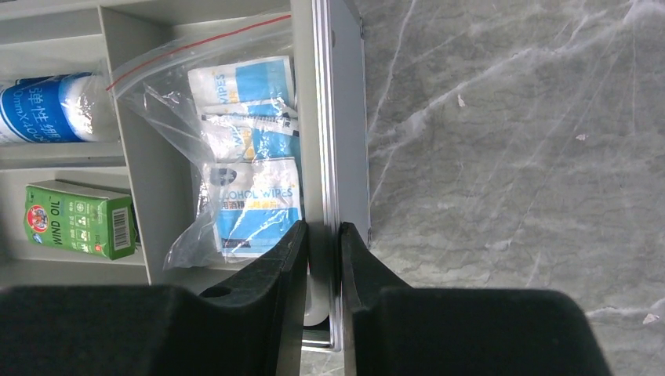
What's the depth of pixel 55,352 in this frame? Use a full sentence. From where the picture was taken, pixel 55,352 is about 2.9 centimetres away.
What is the distance between the camera and pixel 569,77? Use a full sentence. The distance from the camera to pixel 569,77 comes out to 20.6 centimetres.
Which object, pixel 647,178 or pixel 236,60, has more distance to the camera? Use a full sentence. Measured from the camera, the farther of pixel 647,178 and pixel 236,60 is pixel 647,178.
Pixel 308,161 is how far from the camera? Use a full sentence. In this image, the depth of pixel 308,161 is roughly 12.7 centimetres.
how far away is pixel 129,16 from the camera in this shot
Use a full sentence. Pixel 129,16 is at a depth of 15.8 centimetres.
If I'm looking through this camera, how far away is pixel 119,165? Use a full sentence. Measured from the camera, pixel 119,165 is 18.1 centimetres away.
How far does pixel 569,77 sit from pixel 647,178? Use a full sentence. As the crow flies, pixel 647,178 to pixel 569,77 is 8.0 centimetres.
